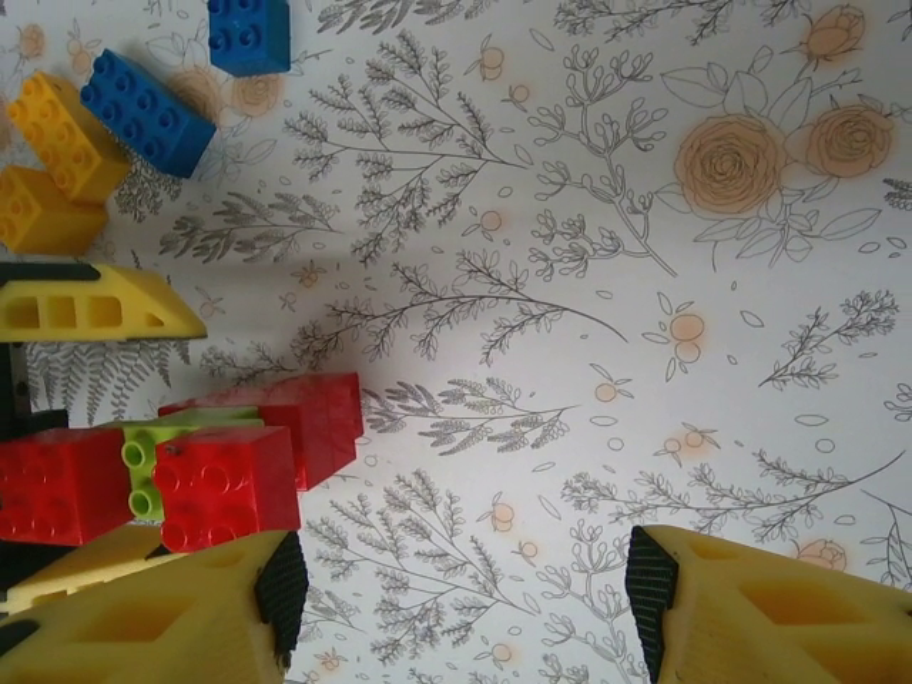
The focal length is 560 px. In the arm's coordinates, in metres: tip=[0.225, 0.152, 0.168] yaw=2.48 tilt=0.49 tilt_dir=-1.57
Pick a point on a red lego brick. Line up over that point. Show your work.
Red lego brick: pixel (64, 480)
Going straight down, the gripper lands at: (574, 401)
Error right in the picture ≈ -0.140 m
Error up in the picture ≈ -0.009 m
Picture right, in the arm's axes = (cos(yaw), sin(yaw)) = (cos(2.48), sin(2.48)) = (-0.789, 0.614)
Picture up, in the arm's axes = (-sin(yaw), cos(yaw)) = (-0.614, -0.789)
Move = error right · picture right + error up · picture up = -0.140 · (-0.789, 0.614) + (-0.009) · (-0.614, -0.789) = (0.116, -0.079) m
Target = tip + move = (0.225, 0.152) + (0.116, -0.079) = (0.341, 0.073) m
Length of the move = √(0.116² + (-0.079)²) = 0.140 m
Lined up before moving (within 0.02 m)? 0.140 ≥ 0.02, so no
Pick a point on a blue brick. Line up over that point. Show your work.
Blue brick: pixel (121, 93)
Going straight down, the gripper lands at: (574, 401)
Error right in the picture ≈ -0.214 m
Error up in the picture ≈ 0.150 m
Picture right, in the arm's axes = (cos(yaw), sin(yaw)) = (cos(2.48), sin(2.48)) = (-0.789, 0.614)
Picture up, in the arm's axes = (-sin(yaw), cos(yaw)) = (-0.614, -0.789)
Move = error right · picture right + error up · picture up = -0.214 · (-0.789, 0.614) + 0.150 · (-0.614, -0.789) = (0.077, -0.250) m
Target = tip + move = (0.225, 0.152) + (0.077, -0.250) = (0.302, -0.098) m
Length of the move = √(0.077² + (-0.250)²) = 0.262 m
Lined up before moving (within 0.02 m)? 0.262 ≥ 0.02, so no
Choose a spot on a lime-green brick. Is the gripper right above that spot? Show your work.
Lime-green brick: pixel (144, 435)
Going straight down, the gripper lands at: (574, 401)
Error right in the picture ≈ -0.121 m
Error up in the picture ≈ 0.003 m
Picture right, in the arm's axes = (cos(yaw), sin(yaw)) = (cos(2.48), sin(2.48)) = (-0.789, 0.614)
Picture up, in the arm's axes = (-sin(yaw), cos(yaw)) = (-0.614, -0.789)
Move = error right · picture right + error up · picture up = -0.121 · (-0.789, 0.614) + 0.003 · (-0.614, -0.789) = (0.094, -0.077) m
Target = tip + move = (0.225, 0.152) + (0.094, -0.077) = (0.319, 0.075) m
Length of the move = √(0.094² + (-0.077)²) = 0.122 m
Lined up (within 0.02 m)? 0.122 ≥ 0.02, so no
